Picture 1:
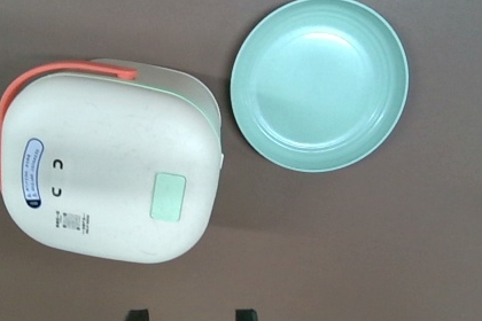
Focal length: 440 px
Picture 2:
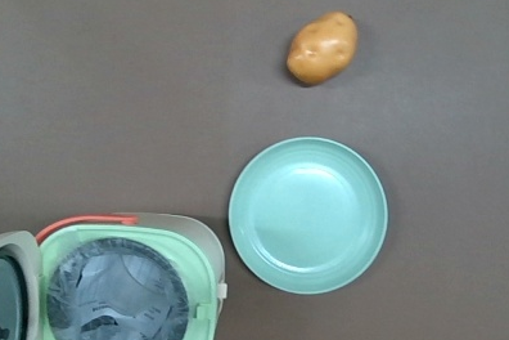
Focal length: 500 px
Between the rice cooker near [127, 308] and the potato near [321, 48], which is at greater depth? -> The potato is the more distant one.
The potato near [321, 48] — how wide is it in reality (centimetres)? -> Maybe 6.6 cm.
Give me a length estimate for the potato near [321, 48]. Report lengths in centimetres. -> I make the potato near [321, 48] about 9.6 cm.
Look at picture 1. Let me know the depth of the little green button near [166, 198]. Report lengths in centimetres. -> Around 37.2 cm.
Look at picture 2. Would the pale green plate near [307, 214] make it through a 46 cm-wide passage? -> Yes.
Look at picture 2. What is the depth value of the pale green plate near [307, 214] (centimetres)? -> Its depth is about 64.5 cm.
